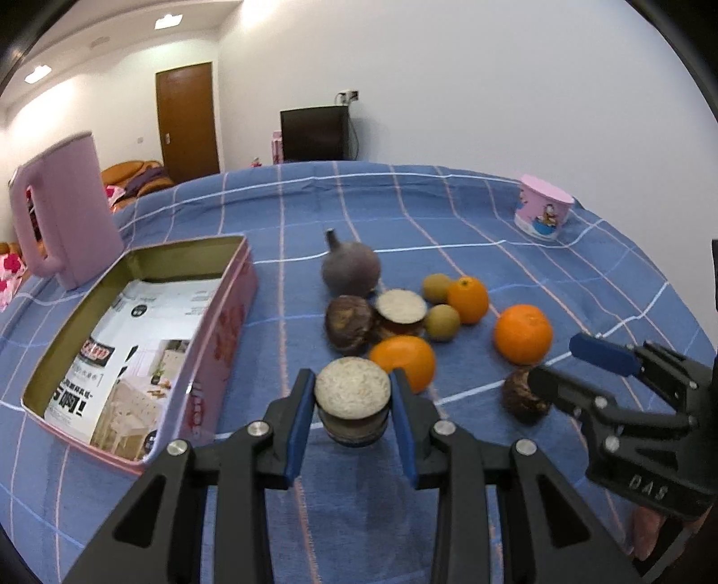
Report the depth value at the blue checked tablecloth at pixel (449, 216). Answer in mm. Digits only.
389
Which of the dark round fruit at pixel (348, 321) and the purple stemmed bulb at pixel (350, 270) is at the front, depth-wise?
dark round fruit
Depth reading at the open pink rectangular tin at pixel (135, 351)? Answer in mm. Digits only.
170
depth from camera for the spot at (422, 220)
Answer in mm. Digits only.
368
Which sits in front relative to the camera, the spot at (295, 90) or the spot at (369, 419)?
spot at (369, 419)
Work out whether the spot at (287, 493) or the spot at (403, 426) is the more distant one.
spot at (287, 493)
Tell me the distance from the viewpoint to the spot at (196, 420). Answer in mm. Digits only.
113
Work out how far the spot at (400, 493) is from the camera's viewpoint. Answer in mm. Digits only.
109
